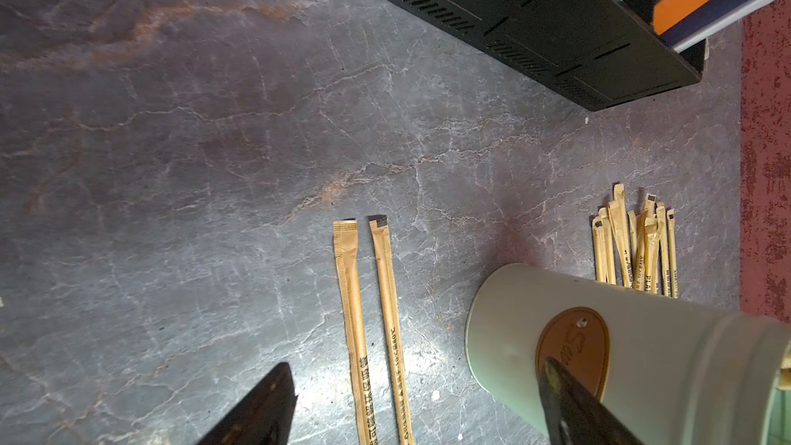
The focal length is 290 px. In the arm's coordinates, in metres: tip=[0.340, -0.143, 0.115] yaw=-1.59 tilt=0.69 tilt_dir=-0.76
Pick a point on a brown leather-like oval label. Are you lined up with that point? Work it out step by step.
Brown leather-like oval label: pixel (575, 334)
Where the gripper would land if lowered vertically: (337, 296)
Offset right in the image ≈ 0.111 m
Offset up in the image ≈ -0.015 m
Image right, in the arm's axes = (cos(yaw), sin(yaw)) = (cos(-1.59), sin(-1.59)) = (-0.019, -1.000)
Image up, in the arm's axes = (-sin(yaw), cos(yaw)) = (1.000, -0.019)
Move = offset right × image right + offset up × image up = 0.111 × (-0.019, -1.000) + (-0.015) × (1.000, -0.019) = (-0.017, -0.111) m
Goal = tip + move = (0.340, -0.143) + (-0.017, -0.111) = (0.323, -0.254) m
Distance to move = √((-0.017)² + (-0.111)²) = 0.112 m
Lined up (within 0.02 m)? 0.112 ≥ 0.02, so no
